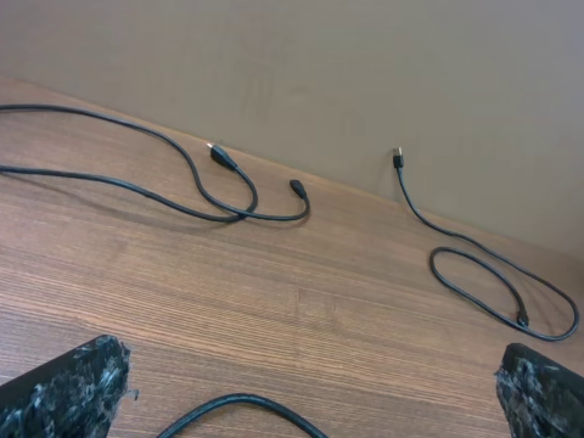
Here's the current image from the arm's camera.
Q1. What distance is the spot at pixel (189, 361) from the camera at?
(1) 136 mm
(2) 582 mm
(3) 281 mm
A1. (3) 281 mm

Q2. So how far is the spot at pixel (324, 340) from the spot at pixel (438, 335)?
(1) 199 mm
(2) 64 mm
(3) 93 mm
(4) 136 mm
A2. (4) 136 mm

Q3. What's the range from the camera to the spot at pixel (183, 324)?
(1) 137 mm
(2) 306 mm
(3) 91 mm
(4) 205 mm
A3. (2) 306 mm

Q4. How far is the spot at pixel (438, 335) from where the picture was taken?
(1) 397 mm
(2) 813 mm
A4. (1) 397 mm

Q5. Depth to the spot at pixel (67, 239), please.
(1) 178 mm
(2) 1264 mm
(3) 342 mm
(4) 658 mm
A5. (3) 342 mm

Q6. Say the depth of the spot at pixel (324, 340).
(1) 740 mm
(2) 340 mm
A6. (2) 340 mm

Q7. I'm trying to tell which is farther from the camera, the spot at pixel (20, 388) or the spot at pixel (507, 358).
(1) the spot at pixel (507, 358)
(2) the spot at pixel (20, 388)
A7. (1) the spot at pixel (507, 358)

